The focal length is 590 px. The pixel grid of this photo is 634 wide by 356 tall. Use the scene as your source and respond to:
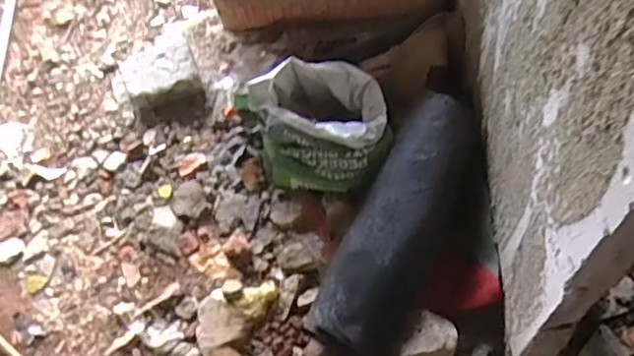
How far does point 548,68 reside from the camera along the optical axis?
0.84m

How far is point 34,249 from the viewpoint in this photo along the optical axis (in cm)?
145.8

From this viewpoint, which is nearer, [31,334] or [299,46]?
[31,334]

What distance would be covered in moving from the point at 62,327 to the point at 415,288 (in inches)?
32.25

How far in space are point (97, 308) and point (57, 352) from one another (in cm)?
12.7

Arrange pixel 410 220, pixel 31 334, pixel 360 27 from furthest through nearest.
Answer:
pixel 360 27 → pixel 31 334 → pixel 410 220

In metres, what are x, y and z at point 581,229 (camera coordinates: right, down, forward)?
(0.347, 0.068, 0.769)

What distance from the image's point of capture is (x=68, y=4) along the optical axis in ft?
6.21

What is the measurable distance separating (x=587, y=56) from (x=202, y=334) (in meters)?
0.98

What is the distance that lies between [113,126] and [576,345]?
1.26 m

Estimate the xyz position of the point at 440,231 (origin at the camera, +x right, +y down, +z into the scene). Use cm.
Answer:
(26.7, 11.6, 126.4)

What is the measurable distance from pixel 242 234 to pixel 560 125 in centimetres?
82.9

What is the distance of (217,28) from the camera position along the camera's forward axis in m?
1.74

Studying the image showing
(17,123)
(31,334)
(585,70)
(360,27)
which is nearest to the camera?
(585,70)

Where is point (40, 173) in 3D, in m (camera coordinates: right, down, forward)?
(-0.738, -0.012, 1.563)

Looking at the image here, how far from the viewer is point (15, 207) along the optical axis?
60.11 inches

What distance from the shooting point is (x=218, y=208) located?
1465mm

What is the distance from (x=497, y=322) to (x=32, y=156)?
1.26 m

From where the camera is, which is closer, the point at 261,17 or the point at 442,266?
the point at 442,266

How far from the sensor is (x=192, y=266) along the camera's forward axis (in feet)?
4.60

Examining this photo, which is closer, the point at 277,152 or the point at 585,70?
the point at 585,70

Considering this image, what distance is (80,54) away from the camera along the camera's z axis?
1.76 metres

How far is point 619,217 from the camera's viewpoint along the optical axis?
66.1 centimetres
